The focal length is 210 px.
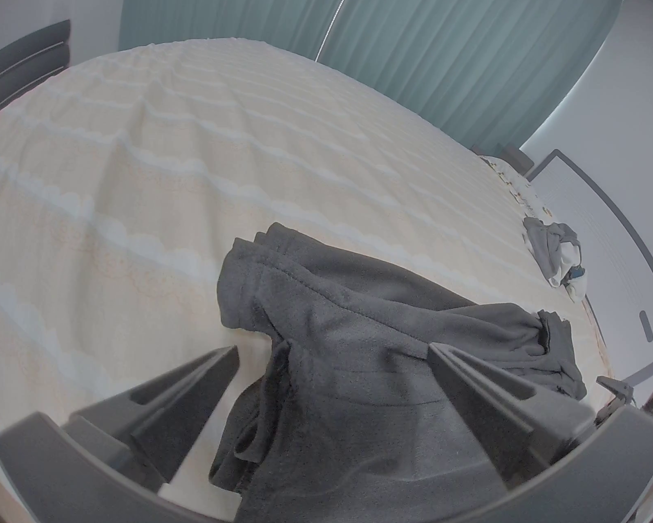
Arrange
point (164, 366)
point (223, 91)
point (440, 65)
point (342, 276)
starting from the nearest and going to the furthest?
point (164, 366)
point (342, 276)
point (223, 91)
point (440, 65)

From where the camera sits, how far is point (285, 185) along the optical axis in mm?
179

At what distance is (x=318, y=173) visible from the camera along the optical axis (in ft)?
0.686

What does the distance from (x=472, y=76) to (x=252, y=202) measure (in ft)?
5.608

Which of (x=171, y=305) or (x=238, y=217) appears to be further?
(x=238, y=217)

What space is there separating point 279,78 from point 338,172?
0.358m

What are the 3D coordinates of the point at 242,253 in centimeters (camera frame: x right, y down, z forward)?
(-5.0, -0.4, 12.1)

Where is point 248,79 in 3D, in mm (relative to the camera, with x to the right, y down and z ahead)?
(-151, -340, 304)

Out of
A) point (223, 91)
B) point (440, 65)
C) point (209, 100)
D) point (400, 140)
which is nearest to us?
point (209, 100)

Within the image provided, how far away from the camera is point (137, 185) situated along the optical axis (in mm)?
116

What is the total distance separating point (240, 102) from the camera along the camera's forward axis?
23.7 cm

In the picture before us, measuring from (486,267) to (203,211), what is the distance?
1.137 ft

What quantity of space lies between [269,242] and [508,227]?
615mm

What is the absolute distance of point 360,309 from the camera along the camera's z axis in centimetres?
12.4

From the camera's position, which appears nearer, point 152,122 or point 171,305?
point 171,305

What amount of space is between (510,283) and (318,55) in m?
1.508

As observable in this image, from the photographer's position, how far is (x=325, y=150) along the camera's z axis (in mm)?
243

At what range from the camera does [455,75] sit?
931mm

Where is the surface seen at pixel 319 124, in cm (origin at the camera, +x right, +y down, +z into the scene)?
(-1.1, -20.9, 28.6)

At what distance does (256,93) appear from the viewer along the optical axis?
0.275 m

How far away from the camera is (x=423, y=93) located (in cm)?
107.5

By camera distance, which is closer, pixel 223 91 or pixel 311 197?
pixel 311 197

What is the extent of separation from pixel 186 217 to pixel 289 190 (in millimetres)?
87
